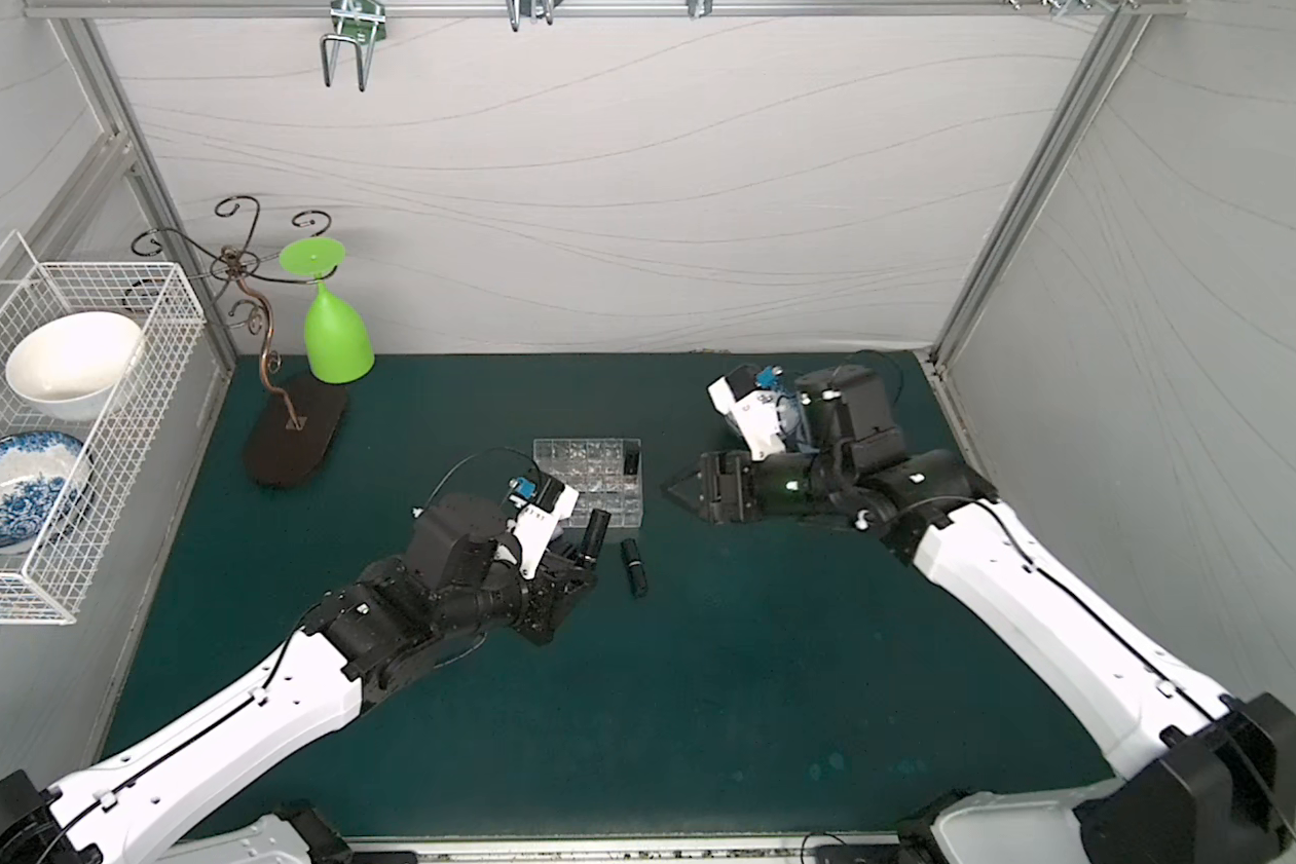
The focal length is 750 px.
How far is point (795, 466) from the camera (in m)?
0.667
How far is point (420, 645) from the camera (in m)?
0.558
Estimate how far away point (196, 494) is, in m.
1.071
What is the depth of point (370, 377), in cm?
97.6
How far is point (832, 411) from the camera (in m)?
0.610
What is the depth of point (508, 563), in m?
0.696
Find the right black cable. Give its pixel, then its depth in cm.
(831, 834), 74.6 cm
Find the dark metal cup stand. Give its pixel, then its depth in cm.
(289, 445), 110.1 cm
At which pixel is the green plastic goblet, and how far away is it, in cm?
(339, 350), 94.4 cm
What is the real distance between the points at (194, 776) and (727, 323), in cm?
99.5
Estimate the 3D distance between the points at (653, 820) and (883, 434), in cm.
48.0
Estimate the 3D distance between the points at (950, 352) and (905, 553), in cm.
82.2
